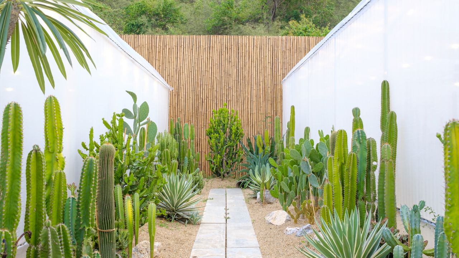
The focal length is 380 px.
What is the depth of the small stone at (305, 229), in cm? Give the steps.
Endpoints: (295, 234), (312, 229)
Physical size ≈ 17.0 cm
Size in the image = √((312 - 295)² + (234 - 229)²) = 18 px
Depth = focal length · physical size / size in the image = 380 · 17.0 / 18 = 358.9 cm
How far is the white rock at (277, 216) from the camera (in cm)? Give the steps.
Endpoints: (266, 222), (288, 213)
Physical size ≈ 25.6 cm
Size in the image = √((288 - 266)² + (222 - 213)²) = 24 px
Depth = focal length · physical size / size in the image = 380 · 25.6 / 24 = 405.3 cm
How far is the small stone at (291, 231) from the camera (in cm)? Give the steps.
Endpoints: (284, 230), (297, 231)
Physical size ≈ 13.3 cm
Size in the image = √((297 - 284)² + (231 - 230)²) = 13 px
Depth = focal length · physical size / size in the image = 380 · 13.3 / 13 = 388.8 cm
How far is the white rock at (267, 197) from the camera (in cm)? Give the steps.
Endpoints: (256, 199), (275, 199)
Physical size ≈ 27.7 cm
Size in the image = 275 - 256 = 19 px
Depth = focal length · physical size / size in the image = 380 · 27.7 / 19 = 554.0 cm
